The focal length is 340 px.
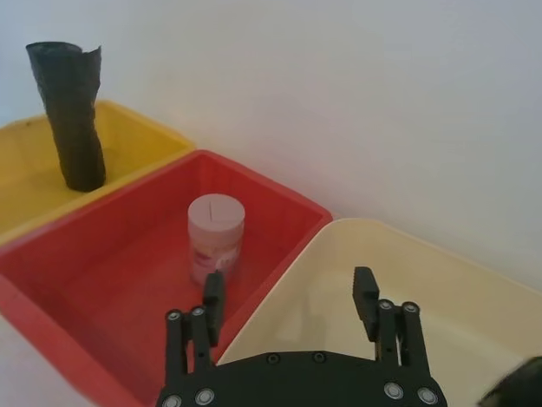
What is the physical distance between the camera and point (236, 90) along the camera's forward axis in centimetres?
42.3

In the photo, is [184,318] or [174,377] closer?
[174,377]

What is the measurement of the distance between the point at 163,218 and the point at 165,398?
304 mm

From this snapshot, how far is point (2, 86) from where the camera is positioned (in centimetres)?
61.1

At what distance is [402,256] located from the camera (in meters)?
0.329

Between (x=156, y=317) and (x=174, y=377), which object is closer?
(x=174, y=377)

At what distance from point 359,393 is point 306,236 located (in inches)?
8.29

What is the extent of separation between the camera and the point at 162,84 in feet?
1.582

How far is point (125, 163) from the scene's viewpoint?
47.6 centimetres

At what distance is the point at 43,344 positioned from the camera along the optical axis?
0.207 m

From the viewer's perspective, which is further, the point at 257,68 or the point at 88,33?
the point at 88,33

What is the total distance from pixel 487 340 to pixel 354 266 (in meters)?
0.141

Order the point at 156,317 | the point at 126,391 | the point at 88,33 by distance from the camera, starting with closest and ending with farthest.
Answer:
the point at 126,391
the point at 156,317
the point at 88,33

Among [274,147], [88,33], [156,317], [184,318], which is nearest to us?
[184,318]

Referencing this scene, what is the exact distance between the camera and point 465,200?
0.329 meters

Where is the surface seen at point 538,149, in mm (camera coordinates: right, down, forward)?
(219, -44, 274)

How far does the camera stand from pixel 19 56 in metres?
0.626

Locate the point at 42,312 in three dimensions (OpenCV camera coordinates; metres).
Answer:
(-0.148, 0.071, 0.220)

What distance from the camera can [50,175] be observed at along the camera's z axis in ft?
1.417

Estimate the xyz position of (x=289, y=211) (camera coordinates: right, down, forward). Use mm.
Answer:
(20, 8, 368)

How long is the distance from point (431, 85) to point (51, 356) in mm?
349

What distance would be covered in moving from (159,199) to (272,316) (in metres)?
0.185

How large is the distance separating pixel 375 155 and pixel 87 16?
46.1cm
